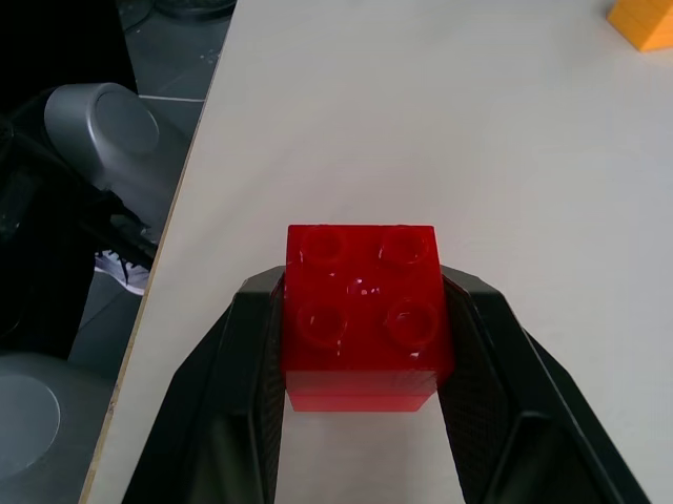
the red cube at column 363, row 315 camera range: 78 millimetres
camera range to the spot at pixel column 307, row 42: 210 millimetres
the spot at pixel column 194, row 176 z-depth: 160 millimetres
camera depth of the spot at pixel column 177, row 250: 143 millimetres
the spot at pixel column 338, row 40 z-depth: 211 millimetres
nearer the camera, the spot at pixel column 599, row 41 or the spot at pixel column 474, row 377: The spot at pixel column 474, row 377
